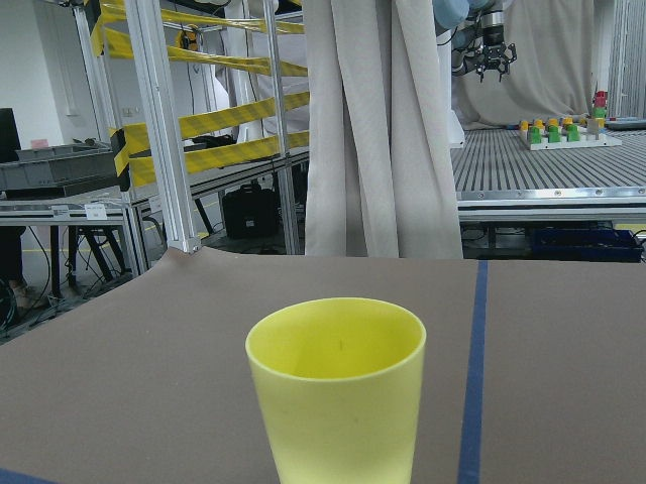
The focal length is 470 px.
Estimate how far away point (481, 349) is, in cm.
34.8
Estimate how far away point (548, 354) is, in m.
0.334
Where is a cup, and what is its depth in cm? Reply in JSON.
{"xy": [337, 362], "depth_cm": 24.2}
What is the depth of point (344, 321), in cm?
23.5
